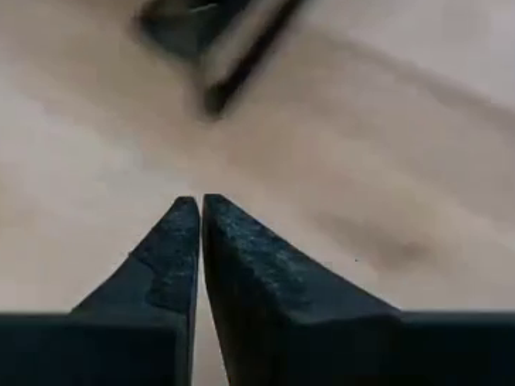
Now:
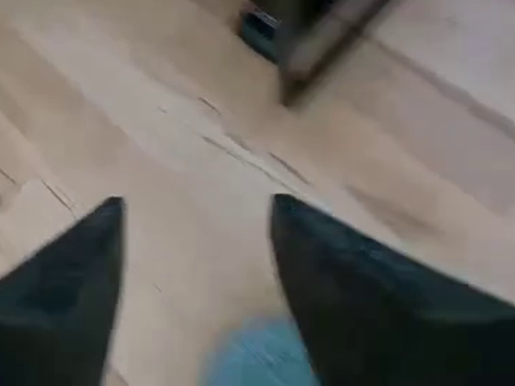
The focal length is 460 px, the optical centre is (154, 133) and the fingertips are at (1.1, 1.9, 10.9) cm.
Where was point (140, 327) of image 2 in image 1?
out of view
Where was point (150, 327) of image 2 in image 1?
out of view
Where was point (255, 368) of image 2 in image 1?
out of view
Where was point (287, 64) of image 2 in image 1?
[203, 63]
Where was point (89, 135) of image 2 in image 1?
out of view
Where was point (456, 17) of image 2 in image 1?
out of view
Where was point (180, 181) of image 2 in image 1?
[79, 234]
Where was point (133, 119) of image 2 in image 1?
[15, 158]
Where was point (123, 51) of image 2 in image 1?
[3, 74]
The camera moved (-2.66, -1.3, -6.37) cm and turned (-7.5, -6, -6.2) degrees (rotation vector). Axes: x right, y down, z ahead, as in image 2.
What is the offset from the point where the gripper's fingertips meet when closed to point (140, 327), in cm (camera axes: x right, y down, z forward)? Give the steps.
In image 1: out of view, so can't triangulate
Depth by eye ≈ 22.7 cm
Right of the camera = (x - centre x) × depth / focal length = (140 - 154) × 22.7 / 460 = -0.7 cm
Down from the camera = (y - centre y) × depth / focal length = (327 - 133) × 22.7 / 460 = 9.6 cm
Offset = (right, down, depth) - fingertips = (-0.7, 9.6, 22.7) - (1.1, 1.9, 10.9) = (-1.8, 7.7, 11.8) cm
Is that point where the fingertips would close? no
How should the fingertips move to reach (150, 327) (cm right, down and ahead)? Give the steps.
In image 1: out of view, so can't triangulate
Depth by eye ≈ 22.6 cm
Right of the camera = (x - centre x) × depth / focal length = (150 - 154) × 22.6 / 460 = -0.2 cm
Down from the camera = (y - centre y) × depth / focal length = (327 - 133) × 22.6 / 460 = 9.5 cm
Offset = (right, down, depth) - fingertips = (-0.2, 9.5, 22.6) - (1.1, 1.9, 10.9) = (-1.3, 7.6, 11.7) cm
Is that point where the fingertips would close? no
